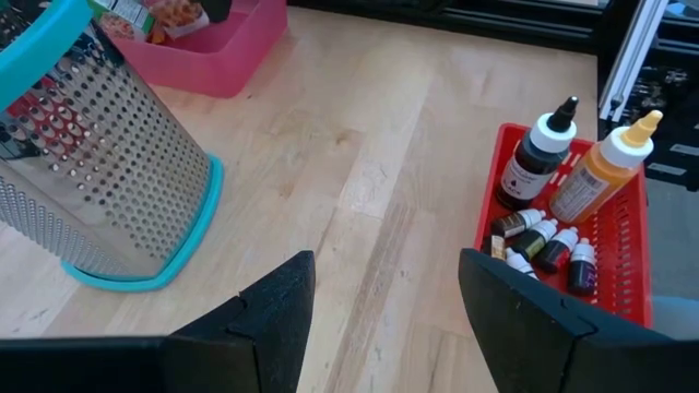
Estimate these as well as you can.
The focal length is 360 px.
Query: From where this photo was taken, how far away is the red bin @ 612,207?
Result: 28.9 cm
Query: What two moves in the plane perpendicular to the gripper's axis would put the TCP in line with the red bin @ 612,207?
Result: Right 20.4 cm, down 4.9 cm
